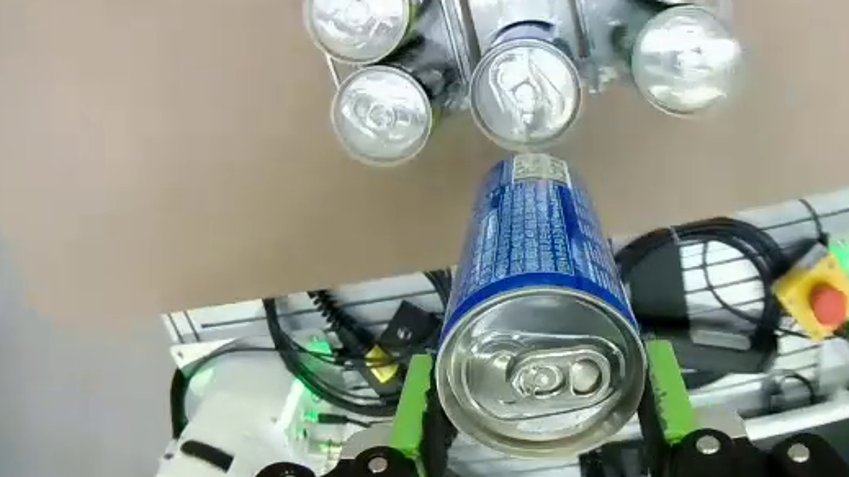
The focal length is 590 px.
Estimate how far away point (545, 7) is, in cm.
36.8
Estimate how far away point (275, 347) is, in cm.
67.1
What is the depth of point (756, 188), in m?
0.430
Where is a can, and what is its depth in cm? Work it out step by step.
Position in the image: (524, 90)
Edges: (469, 107), (575, 67)
Span in the image = sqrt((575 - 469)^2 + (107 - 67)^2) = 113 px
Real span ≈ 5.2 cm
Distance = focal length * real span / span in the image = 590 * 5.2 / 113 = 27.2 cm
